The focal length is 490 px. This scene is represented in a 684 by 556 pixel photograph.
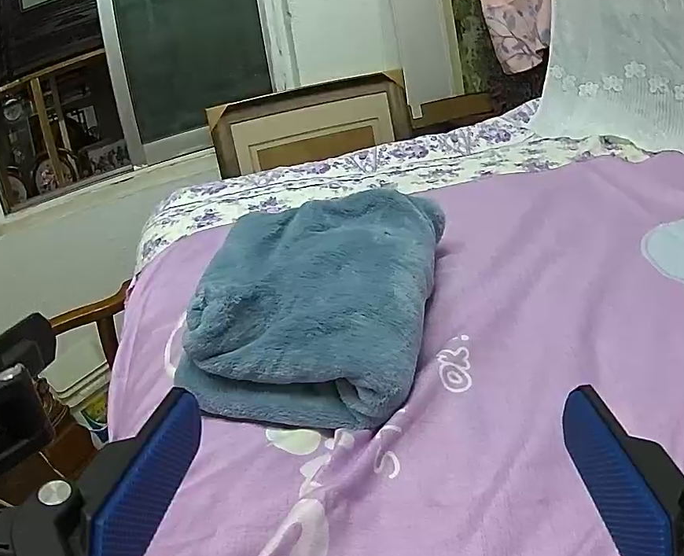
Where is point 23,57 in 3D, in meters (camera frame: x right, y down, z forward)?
(-1.306, -0.860, 1.496)

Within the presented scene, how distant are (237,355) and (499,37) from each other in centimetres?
146.2

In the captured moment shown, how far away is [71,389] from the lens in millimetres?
1370

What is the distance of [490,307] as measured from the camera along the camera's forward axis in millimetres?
423

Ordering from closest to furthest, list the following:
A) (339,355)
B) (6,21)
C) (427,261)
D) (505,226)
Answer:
(339,355) < (427,261) < (505,226) < (6,21)

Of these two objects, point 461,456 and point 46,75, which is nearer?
point 461,456

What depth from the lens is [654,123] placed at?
0.74 meters

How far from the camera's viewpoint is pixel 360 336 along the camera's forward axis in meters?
0.32

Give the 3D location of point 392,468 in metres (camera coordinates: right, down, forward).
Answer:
(0.030, 0.118, 0.284)

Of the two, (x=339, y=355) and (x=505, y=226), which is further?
(x=505, y=226)

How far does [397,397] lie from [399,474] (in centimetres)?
5.1

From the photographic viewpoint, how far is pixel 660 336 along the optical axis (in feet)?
1.10

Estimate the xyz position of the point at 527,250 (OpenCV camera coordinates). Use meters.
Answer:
(0.201, -0.029, 0.502)

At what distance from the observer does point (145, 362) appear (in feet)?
1.49

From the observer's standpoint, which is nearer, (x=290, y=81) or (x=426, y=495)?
(x=426, y=495)

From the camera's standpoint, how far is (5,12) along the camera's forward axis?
140.4 centimetres

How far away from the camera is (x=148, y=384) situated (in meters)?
0.42

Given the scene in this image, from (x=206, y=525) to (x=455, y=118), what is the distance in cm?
164.0

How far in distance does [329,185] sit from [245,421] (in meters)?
0.55

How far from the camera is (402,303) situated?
1.132ft

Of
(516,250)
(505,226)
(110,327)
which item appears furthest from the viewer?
(110,327)

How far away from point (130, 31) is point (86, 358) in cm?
113.2

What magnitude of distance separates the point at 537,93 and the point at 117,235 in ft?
4.88
